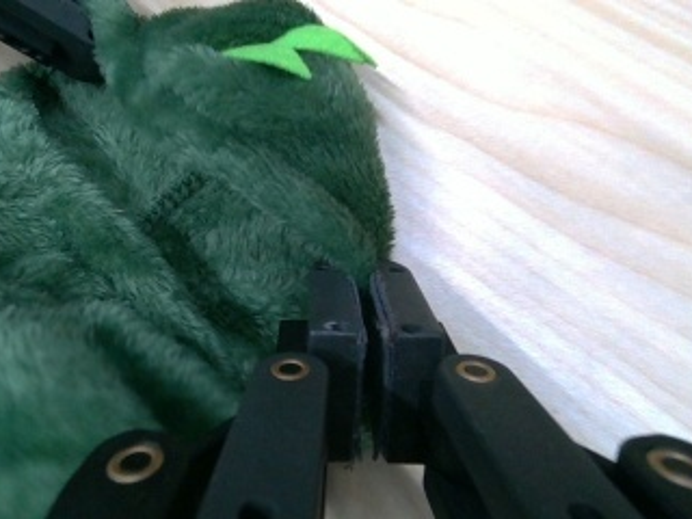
Figure out whether the spot at [623, 230] or the spot at [251, 148] is nearer the camera.
=> spot at [251, 148]
Figure out whether the spot at [128, 154] or the spot at [427, 158] is nearer the camera.
=> spot at [128, 154]
Figure out whether the spot at [1, 96] or the spot at [260, 165] is nearer the camera.
=> spot at [260, 165]
depth of the spot at [334, 165]
In centimetres, please. Round it. Number only.
=> 10
